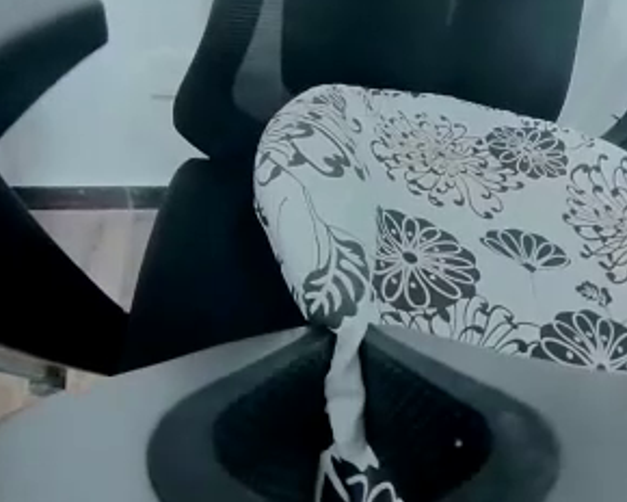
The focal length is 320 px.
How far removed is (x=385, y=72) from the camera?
303mm

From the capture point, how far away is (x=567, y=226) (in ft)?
0.696

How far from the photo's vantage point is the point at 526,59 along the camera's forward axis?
0.993 ft

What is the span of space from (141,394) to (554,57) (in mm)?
487

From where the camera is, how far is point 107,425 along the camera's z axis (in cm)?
6.4

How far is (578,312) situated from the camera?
0.543ft

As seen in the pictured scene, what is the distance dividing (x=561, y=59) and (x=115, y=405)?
50.2cm

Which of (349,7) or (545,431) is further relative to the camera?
(349,7)

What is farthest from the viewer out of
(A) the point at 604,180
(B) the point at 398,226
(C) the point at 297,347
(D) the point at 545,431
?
(A) the point at 604,180

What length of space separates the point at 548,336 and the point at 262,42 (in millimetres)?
313

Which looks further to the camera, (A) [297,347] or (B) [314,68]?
(B) [314,68]

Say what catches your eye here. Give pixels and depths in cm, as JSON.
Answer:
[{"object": "cushion", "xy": [509, 221], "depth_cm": 20.9}]

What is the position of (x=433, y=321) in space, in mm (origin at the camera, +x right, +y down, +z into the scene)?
(56, 35, 154)

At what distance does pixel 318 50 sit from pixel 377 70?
6.9 cm

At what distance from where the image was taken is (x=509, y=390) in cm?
6.8

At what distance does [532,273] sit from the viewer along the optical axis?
0.180 metres

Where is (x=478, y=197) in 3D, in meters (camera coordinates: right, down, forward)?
(0.122, -0.035, 0.222)

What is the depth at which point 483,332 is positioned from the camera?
0.155 m
